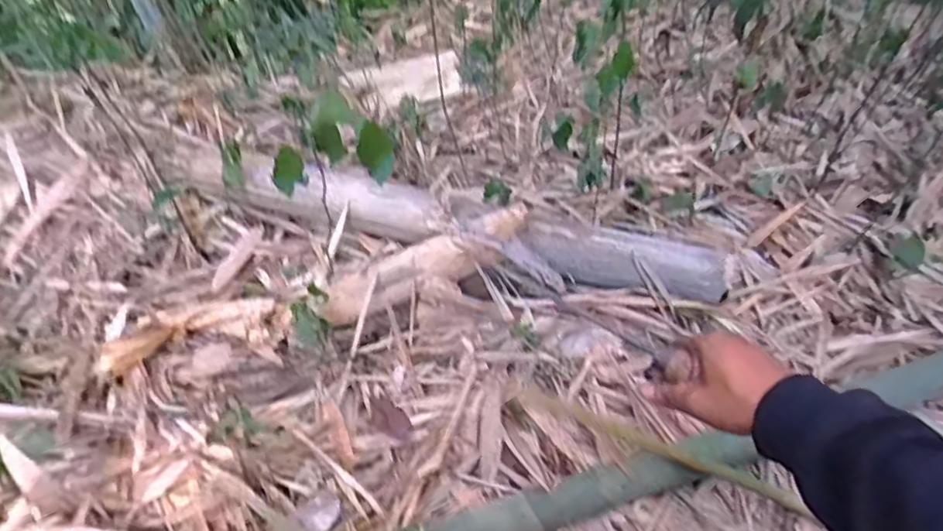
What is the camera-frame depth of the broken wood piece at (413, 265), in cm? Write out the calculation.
Edges: (321, 309), (525, 223)
Physical span across the line of sight ≈ 36.2 cm
Apparent span = sqrt((525 - 321)^2 + (309 - 223)^2) = 221 px
Focal length ≈ 600 px
Depth = focal length * physical span / apparent span = 600 * 36.2 / 221 = 98.3 cm
